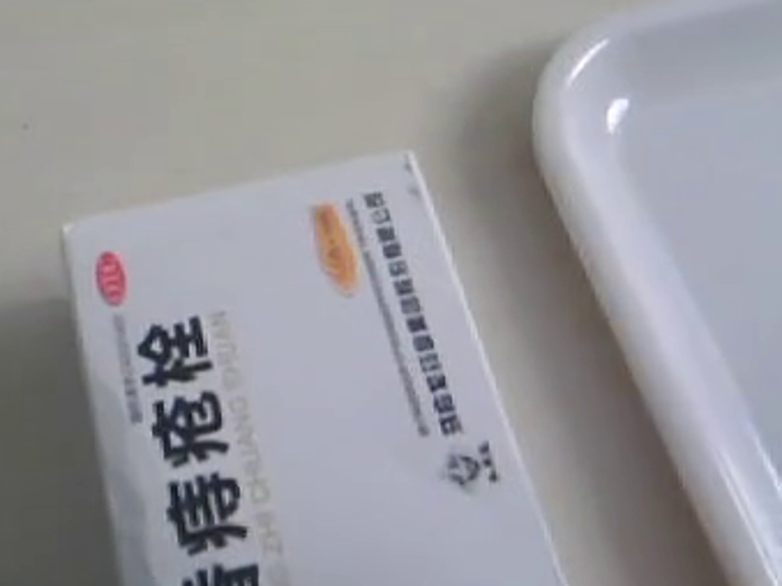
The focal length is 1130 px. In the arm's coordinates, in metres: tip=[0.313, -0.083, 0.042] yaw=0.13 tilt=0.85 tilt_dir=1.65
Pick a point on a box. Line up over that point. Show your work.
Box: at (307, 490)
Spot straight below the gripper: (348, 510)
Offset right in the image: about -0.006 m
Offset up in the image: about 0.003 m
Image right, in the arm's axes = (cos(yaw), sin(yaw)) = (cos(0.13), sin(0.13)) = (0.992, 0.130)
Image up, in the arm's axes = (-sin(yaw), cos(yaw)) = (-0.130, 0.992)
Move = offset right * image right + offset up * image up = -0.006 * (0.992, 0.130) + 0.003 * (-0.130, 0.992) = (-0.006, 0.002) m
Goal = tip + move = (0.313, -0.083) + (-0.006, 0.002) = (0.307, -0.081) m
Length of the move = sqrt((-0.006)^2 + 0.002^2) = 0.006 m
Lined up before moving (within 0.02 m)? 0.006 < 0.02, so yes
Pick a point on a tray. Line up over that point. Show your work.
Tray: at (628, 188)
Spot straight below the gripper: (348, 510)
Offset right in the image: about 0.058 m
Offset up in the image: about 0.073 m
Image right, in the arm's axes = (cos(yaw), sin(yaw)) = (cos(0.13), sin(0.13)) = (0.992, 0.130)
Image up, in the arm's axes = (-sin(yaw), cos(yaw)) = (-0.130, 0.992)
Move = offset right * image right + offset up * image up = 0.058 * (0.992, 0.130) + 0.073 * (-0.130, 0.992) = (0.048, 0.080) m
Goal = tip + move = (0.313, -0.083) + (0.048, 0.080) = (0.361, -0.003) m
Length of the move = sqrt(0.048^2 + 0.080^2) = 0.093 m
Lined up before moving (within 0.02 m)? 0.093 >= 0.02, so no
